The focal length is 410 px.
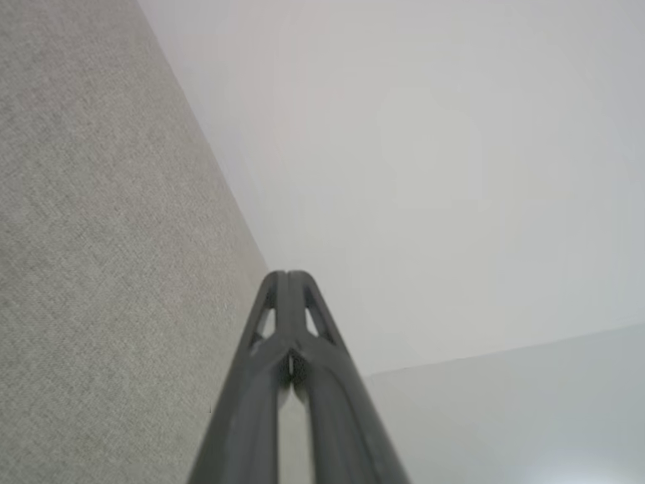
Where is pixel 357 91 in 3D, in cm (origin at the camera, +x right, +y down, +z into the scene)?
(4.4, -19.6, 52.8)

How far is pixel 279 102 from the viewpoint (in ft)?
1.80

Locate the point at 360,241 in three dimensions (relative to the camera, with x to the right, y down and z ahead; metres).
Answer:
(0.060, -0.002, 0.690)

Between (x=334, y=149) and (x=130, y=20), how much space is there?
0.33m

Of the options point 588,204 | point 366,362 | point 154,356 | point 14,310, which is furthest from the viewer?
point 366,362

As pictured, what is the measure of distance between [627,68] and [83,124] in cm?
55.6

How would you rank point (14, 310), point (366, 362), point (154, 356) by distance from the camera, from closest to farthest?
point (14, 310)
point (154, 356)
point (366, 362)

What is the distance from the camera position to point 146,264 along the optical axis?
0.24 m

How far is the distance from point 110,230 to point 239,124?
0.39 m

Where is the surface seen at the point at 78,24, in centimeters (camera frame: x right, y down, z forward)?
(-15.1, -13.5, 23.3)

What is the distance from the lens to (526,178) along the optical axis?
0.58 m

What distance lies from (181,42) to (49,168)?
0.39 m

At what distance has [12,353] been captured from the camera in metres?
0.15

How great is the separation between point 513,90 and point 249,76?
1.081 ft

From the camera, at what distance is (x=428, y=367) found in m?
0.86

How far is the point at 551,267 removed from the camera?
66.9 centimetres

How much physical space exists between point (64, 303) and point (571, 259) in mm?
688

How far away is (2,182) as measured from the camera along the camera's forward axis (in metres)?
0.16

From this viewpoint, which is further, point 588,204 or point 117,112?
point 588,204

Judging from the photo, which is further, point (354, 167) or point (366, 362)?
point (366, 362)

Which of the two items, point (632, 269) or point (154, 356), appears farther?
point (632, 269)

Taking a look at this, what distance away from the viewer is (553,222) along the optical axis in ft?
2.01

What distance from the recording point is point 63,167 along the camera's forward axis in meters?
0.19
